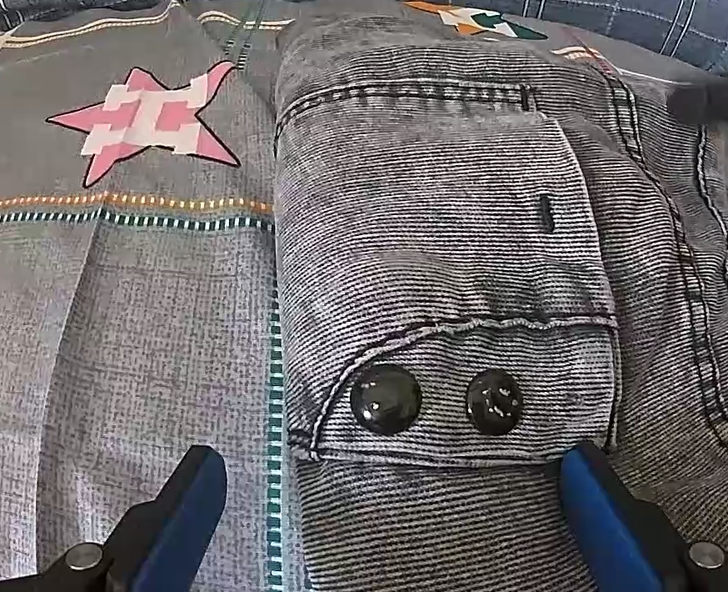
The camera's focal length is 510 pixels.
Can you estimate how far the grey washed-denim pants at 472,277 is from the spot at pixel 142,539? Round it. Reply in plain English.
The distance is about 9 cm.
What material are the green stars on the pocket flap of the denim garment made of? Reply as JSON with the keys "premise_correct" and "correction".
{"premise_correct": false, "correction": "The flap has two round, shiny black buttons on it, not green stars."}
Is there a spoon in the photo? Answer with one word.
No
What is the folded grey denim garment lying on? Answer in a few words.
A grey patterned cloth
Distance of the grey washed-denim pants at 472,277 from the lens? Round it. Reply in plain English.
About 12 cm from the camera.
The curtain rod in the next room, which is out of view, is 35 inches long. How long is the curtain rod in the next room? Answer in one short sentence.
The curtain rod is 35 inches long.
Which of the spot at pixel 283,439 and the spot at pixel 154,216 is at the front, depth-wise? Reply in plain English.
It looks like the spot at pixel 283,439 is nearer.
